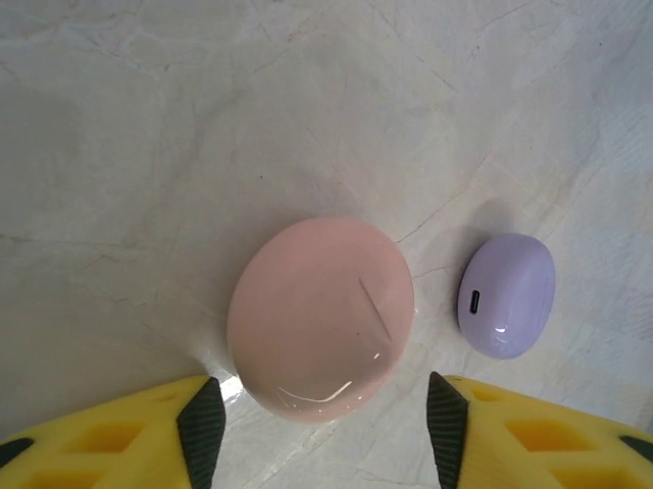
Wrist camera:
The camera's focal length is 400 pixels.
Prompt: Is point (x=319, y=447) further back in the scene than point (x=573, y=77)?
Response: no

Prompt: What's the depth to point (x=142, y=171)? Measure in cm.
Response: 7

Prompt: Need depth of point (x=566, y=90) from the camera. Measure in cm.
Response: 18

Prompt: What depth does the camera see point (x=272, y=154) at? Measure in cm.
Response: 9

